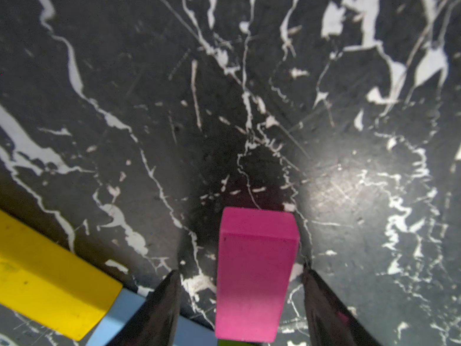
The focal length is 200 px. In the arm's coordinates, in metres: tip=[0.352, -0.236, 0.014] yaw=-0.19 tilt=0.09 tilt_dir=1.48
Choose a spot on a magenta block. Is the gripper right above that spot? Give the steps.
Magenta block: pixel (255, 272)
Going straight down, the gripper lands at: (244, 281)
Gap right in the picture ≈ 0.004 m
Gap up in the picture ≈ 0.020 m
Picture right, in the arm's axes = (cos(yaw), sin(yaw)) = (cos(-0.19), sin(-0.19)) = (0.982, -0.189)
Picture up, in the arm's axes = (-sin(yaw), cos(yaw)) = (0.189, 0.982)
Move = gap right * picture right + gap up * picture up = 0.004 * (0.982, -0.189) + 0.020 * (0.189, 0.982) = (0.008, 0.019) m
Goal = tip + move = (0.352, -0.236) + (0.008, 0.019) = (0.360, -0.217) m
Length of the move = sqrt(0.008^2 + 0.019^2) = 0.021 m
Lined up (within 0.02 m)? 0.021 >= 0.02, so no
